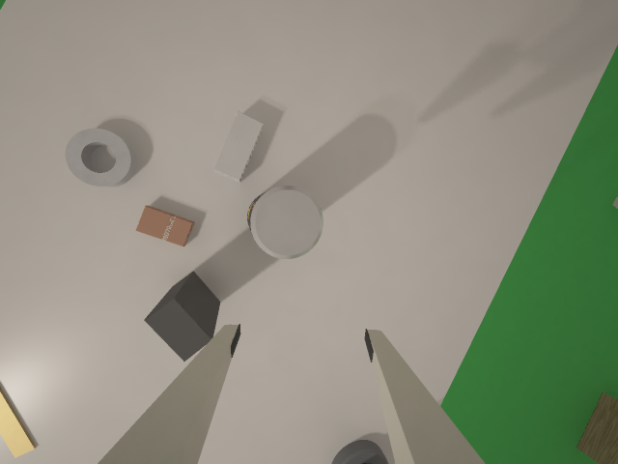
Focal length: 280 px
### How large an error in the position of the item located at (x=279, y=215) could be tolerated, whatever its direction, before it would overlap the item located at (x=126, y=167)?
133 millimeters

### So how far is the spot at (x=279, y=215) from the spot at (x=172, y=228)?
154 millimeters

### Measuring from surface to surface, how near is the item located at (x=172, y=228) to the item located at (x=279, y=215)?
62 millimeters

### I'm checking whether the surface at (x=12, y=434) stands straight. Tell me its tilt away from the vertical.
90°

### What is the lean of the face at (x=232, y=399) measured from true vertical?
90°

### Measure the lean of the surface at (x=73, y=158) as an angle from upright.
90°

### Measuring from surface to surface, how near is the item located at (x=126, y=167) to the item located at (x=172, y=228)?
35 millimeters

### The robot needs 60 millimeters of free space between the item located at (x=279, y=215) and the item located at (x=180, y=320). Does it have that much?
Yes

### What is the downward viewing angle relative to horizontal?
75°

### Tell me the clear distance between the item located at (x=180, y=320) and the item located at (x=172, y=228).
33 millimeters

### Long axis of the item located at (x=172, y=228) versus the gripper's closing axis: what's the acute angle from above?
20°

